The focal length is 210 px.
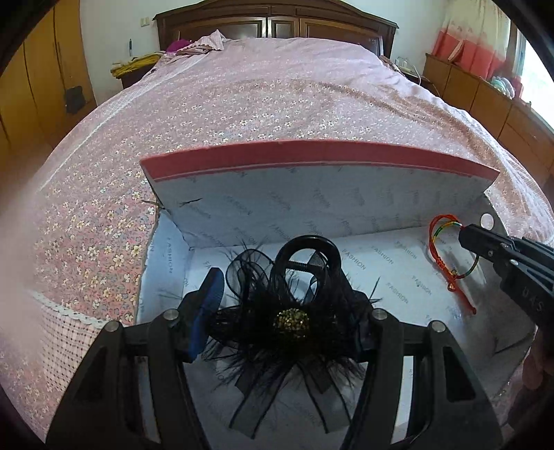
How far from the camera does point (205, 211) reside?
126 mm

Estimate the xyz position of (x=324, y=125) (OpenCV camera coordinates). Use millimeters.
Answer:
(77, -144, 291)

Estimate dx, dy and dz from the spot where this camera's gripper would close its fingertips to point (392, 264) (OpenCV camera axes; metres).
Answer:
(0.096, 0.000, 0.017)

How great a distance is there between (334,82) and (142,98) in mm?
538

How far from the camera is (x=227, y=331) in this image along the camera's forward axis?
8.0 cm

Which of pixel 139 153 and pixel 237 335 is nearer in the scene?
pixel 237 335

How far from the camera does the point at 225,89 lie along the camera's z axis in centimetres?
41.0

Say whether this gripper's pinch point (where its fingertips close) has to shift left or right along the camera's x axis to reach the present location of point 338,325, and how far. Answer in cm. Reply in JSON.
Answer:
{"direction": "right", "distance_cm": 2.7}

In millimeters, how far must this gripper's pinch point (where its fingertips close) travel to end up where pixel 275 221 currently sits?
37

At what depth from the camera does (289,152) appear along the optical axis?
9.9cm

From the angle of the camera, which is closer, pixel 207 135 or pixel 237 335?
pixel 237 335

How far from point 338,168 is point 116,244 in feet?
0.625

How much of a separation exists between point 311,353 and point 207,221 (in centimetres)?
10.0

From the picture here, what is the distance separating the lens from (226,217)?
134mm

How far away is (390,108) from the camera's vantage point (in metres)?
0.379

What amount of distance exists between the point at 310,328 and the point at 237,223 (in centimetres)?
8.5

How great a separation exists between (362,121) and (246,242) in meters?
0.302

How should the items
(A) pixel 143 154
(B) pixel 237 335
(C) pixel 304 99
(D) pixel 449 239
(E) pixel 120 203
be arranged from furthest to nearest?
(C) pixel 304 99 > (A) pixel 143 154 > (E) pixel 120 203 > (D) pixel 449 239 > (B) pixel 237 335

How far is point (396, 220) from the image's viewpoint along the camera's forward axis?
159 mm

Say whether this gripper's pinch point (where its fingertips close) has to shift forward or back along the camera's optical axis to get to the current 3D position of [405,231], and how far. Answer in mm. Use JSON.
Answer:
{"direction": "forward", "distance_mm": 37}

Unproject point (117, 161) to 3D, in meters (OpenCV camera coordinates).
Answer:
(-0.223, -0.085, 0.235)

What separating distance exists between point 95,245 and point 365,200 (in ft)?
0.780

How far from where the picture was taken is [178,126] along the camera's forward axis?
0.964ft

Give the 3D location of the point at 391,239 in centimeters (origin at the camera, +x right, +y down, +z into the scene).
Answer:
(10.2, 1.6, 16.3)

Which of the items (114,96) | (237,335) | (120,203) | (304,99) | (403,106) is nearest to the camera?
(237,335)

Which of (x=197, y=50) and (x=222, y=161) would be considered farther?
(x=197, y=50)

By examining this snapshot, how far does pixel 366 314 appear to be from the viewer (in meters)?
0.072
